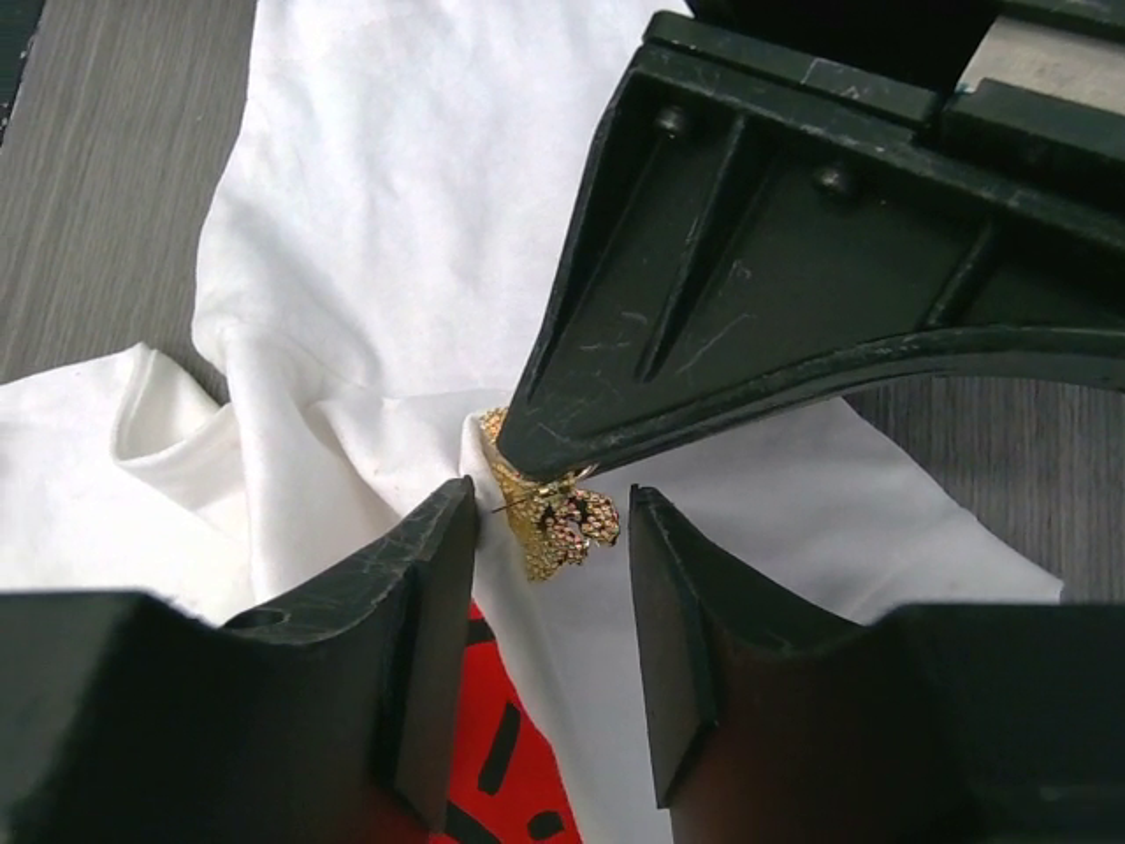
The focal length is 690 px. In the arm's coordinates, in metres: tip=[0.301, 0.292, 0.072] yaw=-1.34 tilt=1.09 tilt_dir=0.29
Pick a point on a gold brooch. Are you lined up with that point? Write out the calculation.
Gold brooch: at (556, 517)
Going straight down, the gripper lands at: (552, 504)
Offset right in the image ≈ 0.000 m
Offset up in the image ≈ -0.003 m
Image right, in the arm's axes = (cos(yaw), sin(yaw)) = (cos(-1.34), sin(-1.34)) = (0.229, -0.973)
Image up, in the arm's axes = (-sin(yaw), cos(yaw)) = (0.973, 0.229)
Move = offset right · image right + offset up · image up = 0.000 · (0.229, -0.973) + (-0.003) · (0.973, 0.229) = (-0.003, -0.001) m
Goal = tip + move = (0.301, 0.292) + (-0.003, -0.001) = (0.298, 0.291) m
Distance to move = √((-0.003)² + (-0.001)²) = 0.003 m
Lined up (within 0.02 m)? 0.003 < 0.02, so yes
